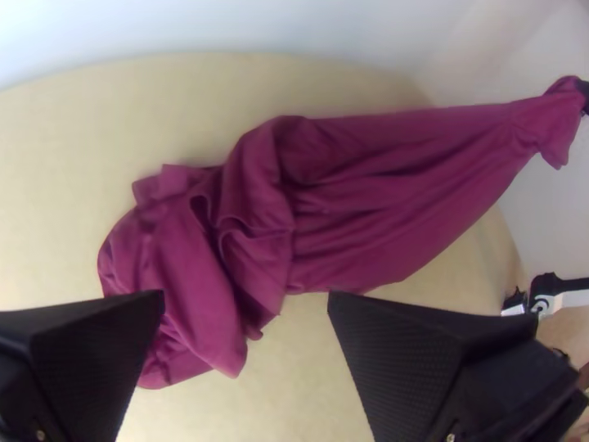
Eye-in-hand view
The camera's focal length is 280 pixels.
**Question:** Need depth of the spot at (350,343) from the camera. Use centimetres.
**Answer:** 9.5

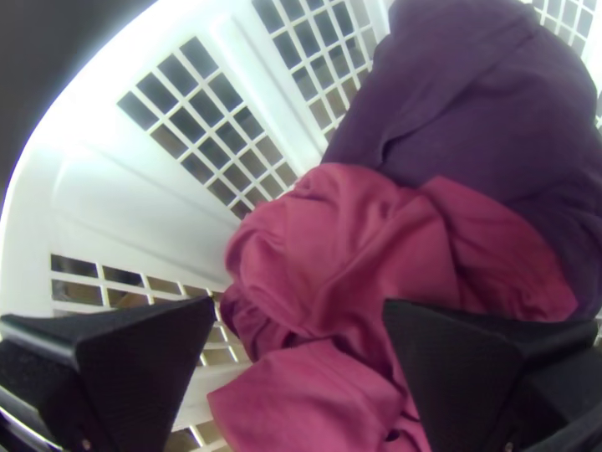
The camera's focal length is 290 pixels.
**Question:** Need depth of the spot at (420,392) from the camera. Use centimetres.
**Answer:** 7.8

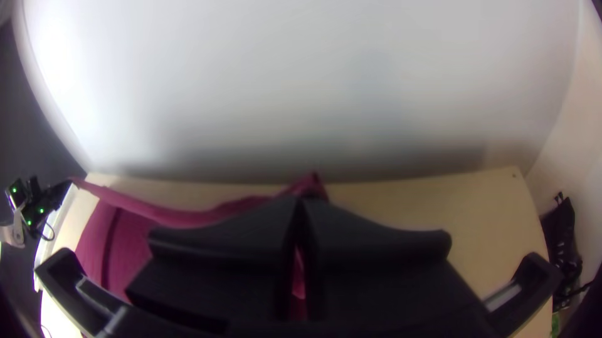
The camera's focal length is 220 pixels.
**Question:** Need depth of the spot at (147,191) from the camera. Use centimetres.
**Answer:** 36.1

